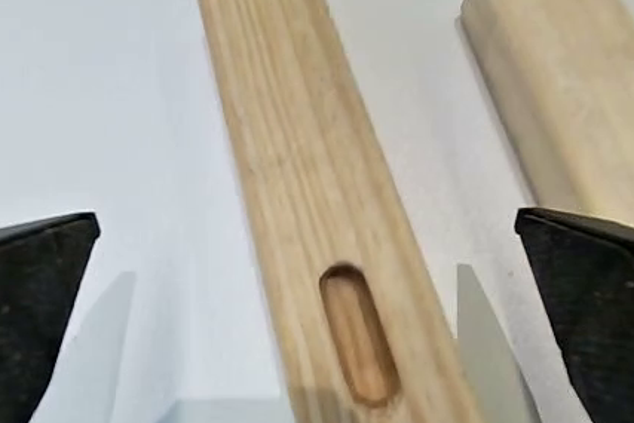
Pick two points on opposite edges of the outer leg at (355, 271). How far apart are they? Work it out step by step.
True size ≈ 3.9 cm
Opposite edges: (269, 301), (419, 249)
Size in the image = √((419 − 269)² + (301 − 249)²) = 159 px
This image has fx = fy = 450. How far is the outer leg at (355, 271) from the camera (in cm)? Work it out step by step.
Depth = focal length × true size ÷ size in the image = 450 × 3.9 ÷ 159 = 11.0 cm
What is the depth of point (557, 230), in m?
0.083
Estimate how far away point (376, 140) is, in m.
0.122
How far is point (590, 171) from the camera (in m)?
0.117
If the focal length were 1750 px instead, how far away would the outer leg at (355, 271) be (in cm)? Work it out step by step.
Depth = focal length × true size ÷ size in the image = 1750 × 3.9 ÷ 159 = 42.9 cm
